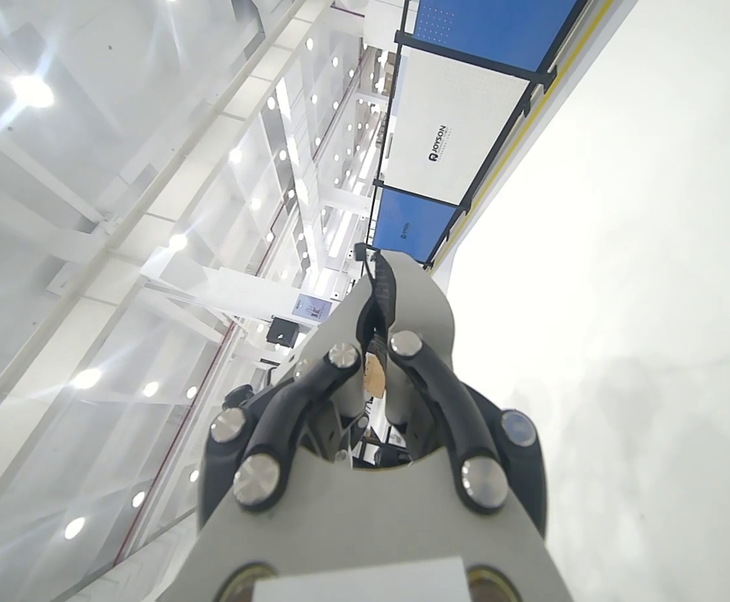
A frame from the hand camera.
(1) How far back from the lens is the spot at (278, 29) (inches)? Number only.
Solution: 264.1
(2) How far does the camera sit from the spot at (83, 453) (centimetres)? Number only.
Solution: 569.7
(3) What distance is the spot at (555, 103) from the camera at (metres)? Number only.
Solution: 1.668
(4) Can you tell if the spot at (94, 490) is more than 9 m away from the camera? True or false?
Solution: false
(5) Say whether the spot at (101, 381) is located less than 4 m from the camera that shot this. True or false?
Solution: false
